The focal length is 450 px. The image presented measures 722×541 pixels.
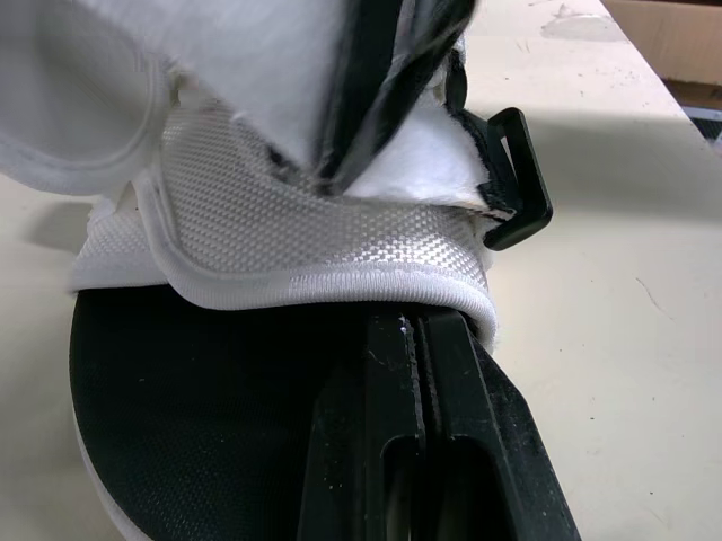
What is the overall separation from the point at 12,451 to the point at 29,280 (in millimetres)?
58

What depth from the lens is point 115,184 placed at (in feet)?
0.37

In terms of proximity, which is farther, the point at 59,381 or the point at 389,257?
the point at 59,381

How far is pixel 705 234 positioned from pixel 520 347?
0.10m

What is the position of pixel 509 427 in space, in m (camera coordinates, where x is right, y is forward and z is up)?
(0.020, 0.061, -0.022)

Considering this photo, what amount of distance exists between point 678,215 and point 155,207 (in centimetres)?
18.7

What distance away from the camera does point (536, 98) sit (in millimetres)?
241

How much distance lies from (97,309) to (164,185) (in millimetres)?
40

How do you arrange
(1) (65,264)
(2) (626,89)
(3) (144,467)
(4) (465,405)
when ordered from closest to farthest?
1. (4) (465,405)
2. (3) (144,467)
3. (1) (65,264)
4. (2) (626,89)

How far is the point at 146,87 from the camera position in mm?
104

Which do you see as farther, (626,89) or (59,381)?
(626,89)

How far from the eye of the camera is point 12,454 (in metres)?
0.10

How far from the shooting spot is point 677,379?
0.12 metres

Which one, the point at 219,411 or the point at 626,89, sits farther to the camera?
the point at 626,89

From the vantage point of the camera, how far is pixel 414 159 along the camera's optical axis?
8.2 centimetres

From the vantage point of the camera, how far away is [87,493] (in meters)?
0.09

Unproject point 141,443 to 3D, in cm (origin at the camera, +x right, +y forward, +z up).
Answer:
(-4.6, 9.1, -3.6)

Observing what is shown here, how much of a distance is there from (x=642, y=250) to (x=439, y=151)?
0.371 feet

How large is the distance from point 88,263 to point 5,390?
0.119 feet

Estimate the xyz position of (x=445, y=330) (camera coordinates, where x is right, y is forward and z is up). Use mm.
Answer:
(13, 72, -10)

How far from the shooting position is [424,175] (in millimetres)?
82

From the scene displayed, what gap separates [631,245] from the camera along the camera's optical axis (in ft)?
0.53

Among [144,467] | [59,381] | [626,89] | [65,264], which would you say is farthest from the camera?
[626,89]
